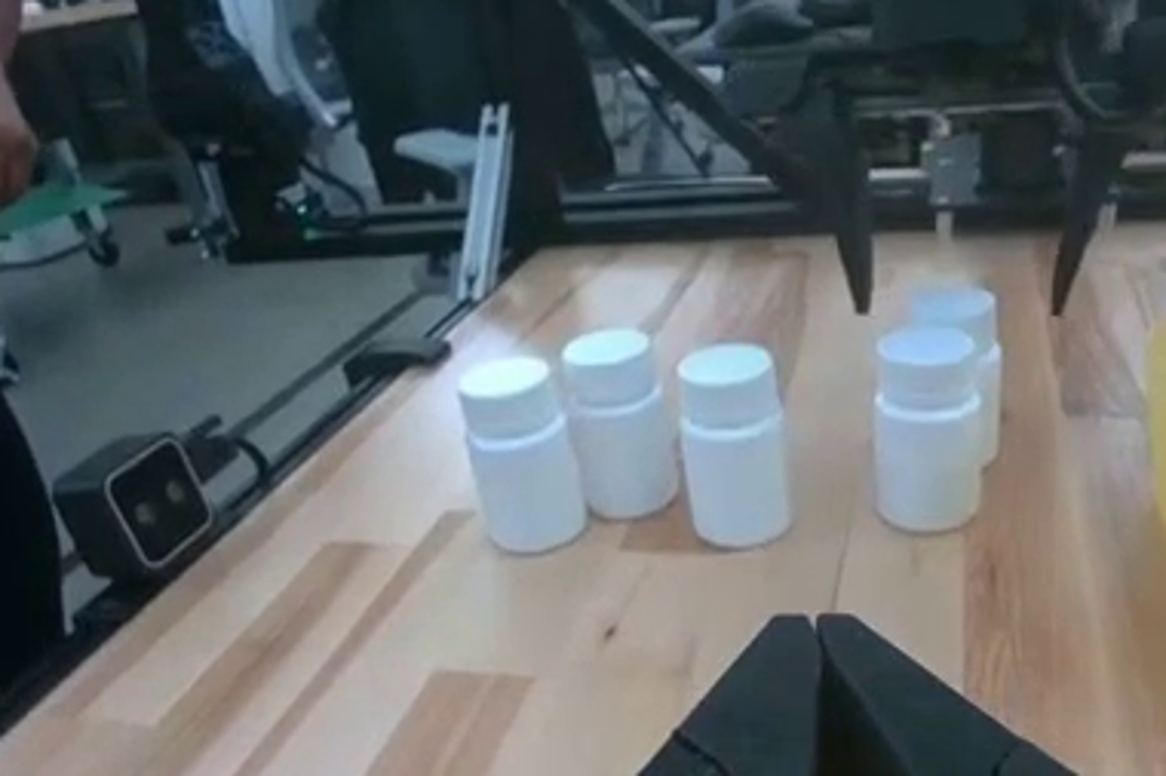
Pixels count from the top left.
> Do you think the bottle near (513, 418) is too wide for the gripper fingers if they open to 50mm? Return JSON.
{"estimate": false}
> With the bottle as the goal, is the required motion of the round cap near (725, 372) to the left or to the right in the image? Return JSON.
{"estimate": "left"}
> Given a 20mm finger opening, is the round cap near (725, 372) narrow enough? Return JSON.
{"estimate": false}
